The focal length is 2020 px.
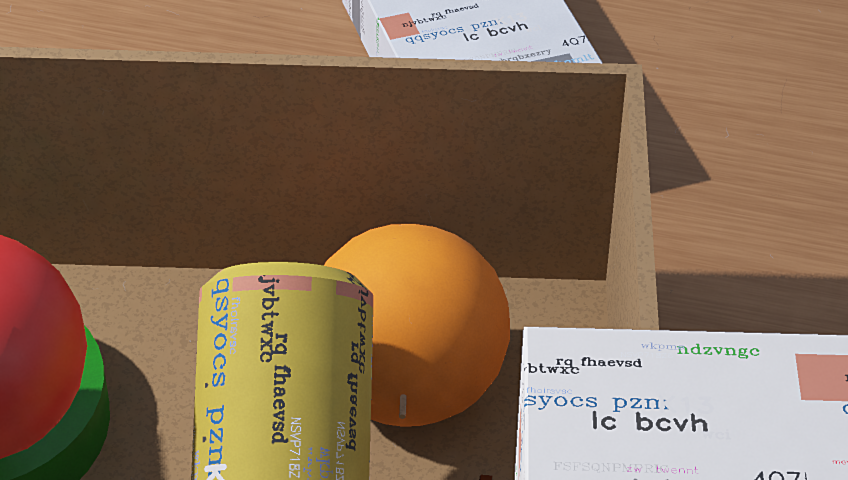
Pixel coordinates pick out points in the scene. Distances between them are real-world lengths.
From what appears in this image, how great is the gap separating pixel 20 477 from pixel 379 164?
194 millimetres

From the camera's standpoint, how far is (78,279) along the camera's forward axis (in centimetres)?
87.9

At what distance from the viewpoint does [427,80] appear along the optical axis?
804 mm

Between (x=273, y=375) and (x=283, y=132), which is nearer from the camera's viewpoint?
(x=273, y=375)

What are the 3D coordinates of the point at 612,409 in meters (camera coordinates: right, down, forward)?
(0.041, 0.037, 0.439)

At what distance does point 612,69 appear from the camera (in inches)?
31.49

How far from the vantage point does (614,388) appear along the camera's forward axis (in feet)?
1.454

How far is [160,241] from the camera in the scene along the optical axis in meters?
0.873

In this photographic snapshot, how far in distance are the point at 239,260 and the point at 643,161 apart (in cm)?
20.5

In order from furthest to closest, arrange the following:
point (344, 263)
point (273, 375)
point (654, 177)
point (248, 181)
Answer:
1. point (654, 177)
2. point (248, 181)
3. point (344, 263)
4. point (273, 375)

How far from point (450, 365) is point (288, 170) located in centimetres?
12.3

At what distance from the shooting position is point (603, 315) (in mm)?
865

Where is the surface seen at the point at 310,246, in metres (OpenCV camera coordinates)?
(-0.049, 0.003, 0.872)

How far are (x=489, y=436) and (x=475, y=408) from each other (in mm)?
16

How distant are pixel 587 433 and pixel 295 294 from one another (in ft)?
0.898

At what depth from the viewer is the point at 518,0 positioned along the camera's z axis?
969 millimetres

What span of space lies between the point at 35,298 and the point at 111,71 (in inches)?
6.29

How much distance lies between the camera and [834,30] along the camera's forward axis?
1010mm

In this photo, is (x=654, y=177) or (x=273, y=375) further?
(x=654, y=177)

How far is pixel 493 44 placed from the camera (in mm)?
945

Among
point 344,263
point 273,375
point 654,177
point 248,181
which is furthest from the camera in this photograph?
point 654,177

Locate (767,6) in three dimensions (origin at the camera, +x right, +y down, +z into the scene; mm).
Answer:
(174, -119, 1024)

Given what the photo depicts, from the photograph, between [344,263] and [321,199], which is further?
[321,199]
